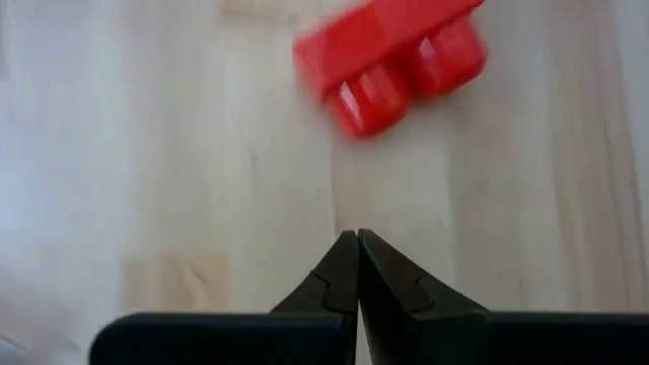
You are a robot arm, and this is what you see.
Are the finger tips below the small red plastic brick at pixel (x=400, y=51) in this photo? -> Yes.
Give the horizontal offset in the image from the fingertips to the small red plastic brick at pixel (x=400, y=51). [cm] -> Right: 1.3 centimetres.
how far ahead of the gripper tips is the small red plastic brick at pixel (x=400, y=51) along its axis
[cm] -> 1.5 centimetres.
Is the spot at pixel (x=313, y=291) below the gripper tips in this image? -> Yes.
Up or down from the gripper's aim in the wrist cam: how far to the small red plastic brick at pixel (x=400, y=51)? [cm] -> Up: 6.0 centimetres.
